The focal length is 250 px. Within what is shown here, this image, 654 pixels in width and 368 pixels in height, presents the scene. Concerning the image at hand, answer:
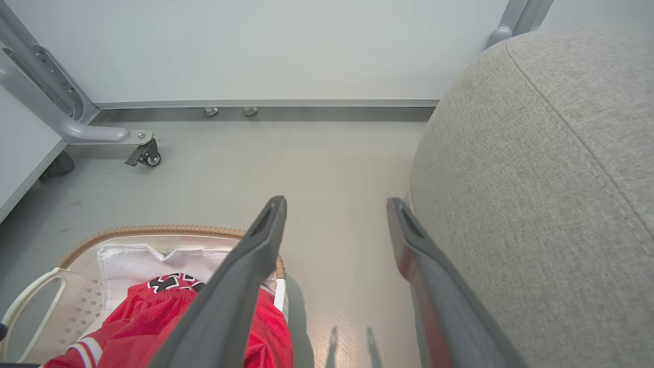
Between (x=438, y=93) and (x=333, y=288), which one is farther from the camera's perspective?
(x=438, y=93)

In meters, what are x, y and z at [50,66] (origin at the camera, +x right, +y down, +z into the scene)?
(-0.637, -0.269, 0.536)

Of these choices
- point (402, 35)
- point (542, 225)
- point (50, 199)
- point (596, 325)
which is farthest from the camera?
point (50, 199)

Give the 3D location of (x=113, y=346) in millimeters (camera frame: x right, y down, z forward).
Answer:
(-198, 152, 221)

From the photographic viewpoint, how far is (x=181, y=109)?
73.7cm

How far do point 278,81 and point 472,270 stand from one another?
0.53 m

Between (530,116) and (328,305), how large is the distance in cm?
35.7

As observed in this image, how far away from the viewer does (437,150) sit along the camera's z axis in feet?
0.91

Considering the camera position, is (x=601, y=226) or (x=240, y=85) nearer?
(x=601, y=226)

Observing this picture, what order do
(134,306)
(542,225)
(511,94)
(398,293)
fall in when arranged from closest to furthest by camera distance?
(542,225), (511,94), (134,306), (398,293)

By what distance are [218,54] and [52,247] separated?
20.60 inches

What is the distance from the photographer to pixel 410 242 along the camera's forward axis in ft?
0.27

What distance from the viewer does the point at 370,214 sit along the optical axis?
0.49 m

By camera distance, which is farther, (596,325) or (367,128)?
(367,128)

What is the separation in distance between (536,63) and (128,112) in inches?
37.32

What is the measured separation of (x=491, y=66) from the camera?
22.8cm

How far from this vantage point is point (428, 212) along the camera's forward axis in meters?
0.29

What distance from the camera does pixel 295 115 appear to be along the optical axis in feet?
2.26

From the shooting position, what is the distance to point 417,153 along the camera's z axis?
14.19 inches

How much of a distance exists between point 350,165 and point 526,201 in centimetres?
41.7

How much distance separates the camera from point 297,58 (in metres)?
0.52

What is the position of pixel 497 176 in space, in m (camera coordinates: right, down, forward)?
(0.128, -0.005, 0.185)

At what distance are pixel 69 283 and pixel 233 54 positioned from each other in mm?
473
